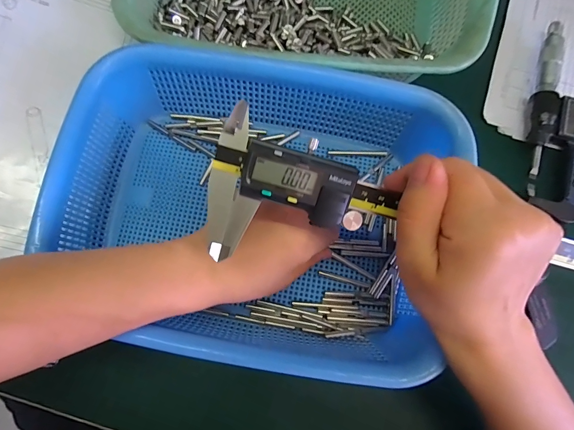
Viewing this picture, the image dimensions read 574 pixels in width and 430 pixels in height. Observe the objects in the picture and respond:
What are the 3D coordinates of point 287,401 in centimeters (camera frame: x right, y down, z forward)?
(0.0, 22.4, 41.8)

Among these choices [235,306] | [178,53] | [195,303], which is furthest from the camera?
[235,306]

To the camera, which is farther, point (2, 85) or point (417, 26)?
point (417, 26)

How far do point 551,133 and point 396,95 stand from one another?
0.158 metres

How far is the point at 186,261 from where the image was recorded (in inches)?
8.37

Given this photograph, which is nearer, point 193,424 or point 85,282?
point 85,282

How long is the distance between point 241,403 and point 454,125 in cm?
37.9

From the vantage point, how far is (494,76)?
348 millimetres

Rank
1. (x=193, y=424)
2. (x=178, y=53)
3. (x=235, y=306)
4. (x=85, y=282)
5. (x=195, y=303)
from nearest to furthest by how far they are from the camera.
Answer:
(x=85, y=282)
(x=195, y=303)
(x=178, y=53)
(x=235, y=306)
(x=193, y=424)

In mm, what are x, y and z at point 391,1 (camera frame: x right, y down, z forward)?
(102, -210, 349)

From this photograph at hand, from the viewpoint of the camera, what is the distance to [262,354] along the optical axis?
224mm

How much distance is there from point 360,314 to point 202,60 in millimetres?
234

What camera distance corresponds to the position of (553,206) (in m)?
0.313

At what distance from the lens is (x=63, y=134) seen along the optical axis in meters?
0.238

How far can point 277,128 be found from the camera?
31.6 centimetres

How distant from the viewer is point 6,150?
0.851ft

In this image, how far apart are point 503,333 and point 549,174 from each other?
0.704 ft

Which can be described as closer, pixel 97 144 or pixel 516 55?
pixel 97 144

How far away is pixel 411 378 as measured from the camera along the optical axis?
21.6cm

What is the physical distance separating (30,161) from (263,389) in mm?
349

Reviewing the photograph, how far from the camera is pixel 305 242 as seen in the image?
224 mm

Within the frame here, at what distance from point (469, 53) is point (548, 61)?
12.2cm

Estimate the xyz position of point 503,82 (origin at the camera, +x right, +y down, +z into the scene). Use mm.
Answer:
(205, -127, 346)
